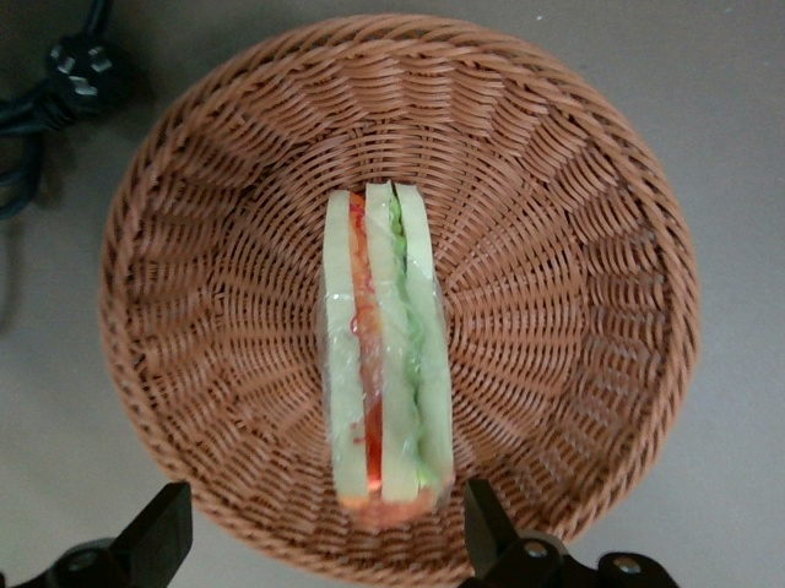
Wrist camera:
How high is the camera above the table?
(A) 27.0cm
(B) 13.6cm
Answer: (A)
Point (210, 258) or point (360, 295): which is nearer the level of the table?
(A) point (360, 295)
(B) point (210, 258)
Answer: (B)
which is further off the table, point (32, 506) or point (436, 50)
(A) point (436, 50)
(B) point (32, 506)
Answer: (A)
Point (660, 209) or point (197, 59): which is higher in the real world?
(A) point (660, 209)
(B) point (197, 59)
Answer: (A)
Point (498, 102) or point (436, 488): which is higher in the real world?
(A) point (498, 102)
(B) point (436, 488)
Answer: (B)
